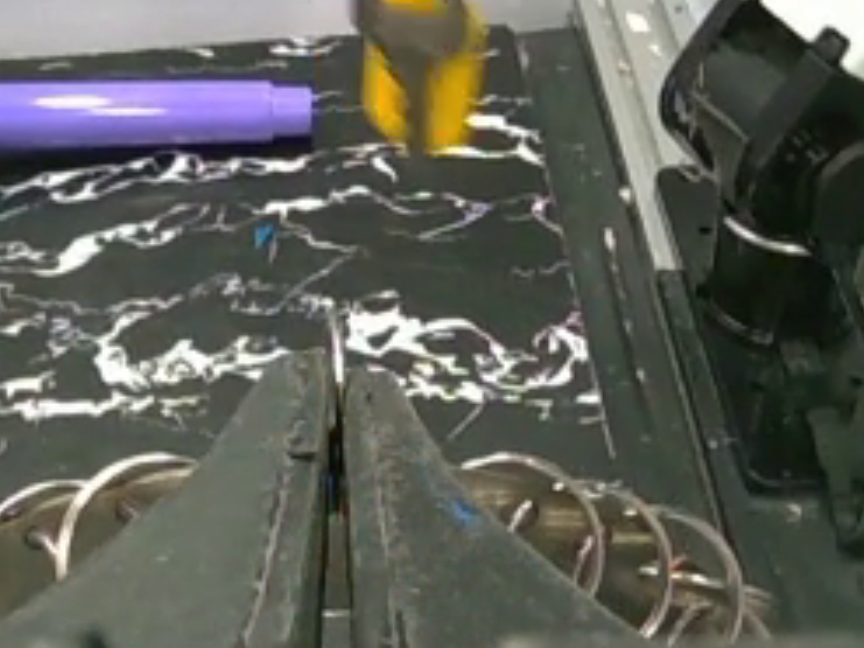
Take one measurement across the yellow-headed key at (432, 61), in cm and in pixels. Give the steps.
Actual span ≈ 2.2 cm
Endpoints: (365, 61), (480, 61)
Span in the image = 480 − 365 = 115 px
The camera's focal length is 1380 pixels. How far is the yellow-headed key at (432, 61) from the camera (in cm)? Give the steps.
Distance from the camera = focal length × actual span / span in the image = 1380 × 2.2 / 115 = 26.4 cm
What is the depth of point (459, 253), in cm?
65.0
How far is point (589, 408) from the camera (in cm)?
57.1
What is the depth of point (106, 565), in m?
0.089
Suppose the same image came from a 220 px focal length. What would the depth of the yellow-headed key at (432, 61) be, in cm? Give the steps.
Distance from the camera = focal length × actual span / span in the image = 220 × 2.2 / 115 = 4.2 cm
